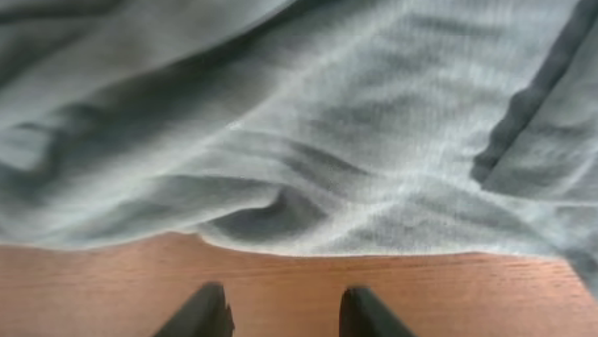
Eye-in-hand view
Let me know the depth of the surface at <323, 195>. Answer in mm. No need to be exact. 155 millimetres
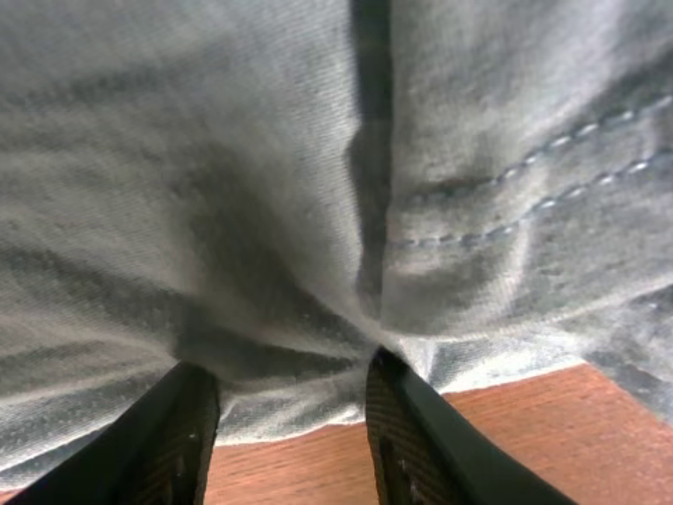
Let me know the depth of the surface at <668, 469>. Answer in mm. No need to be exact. 133 millimetres
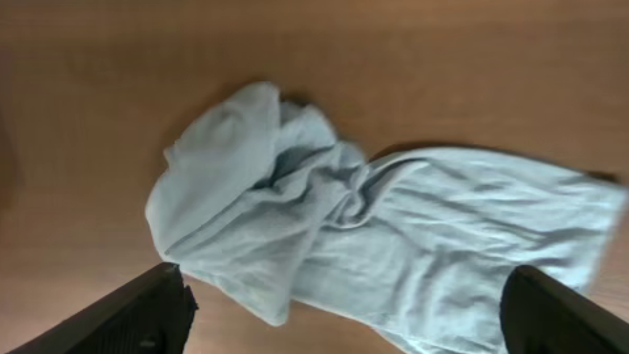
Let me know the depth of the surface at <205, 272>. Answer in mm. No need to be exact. 446 millimetres
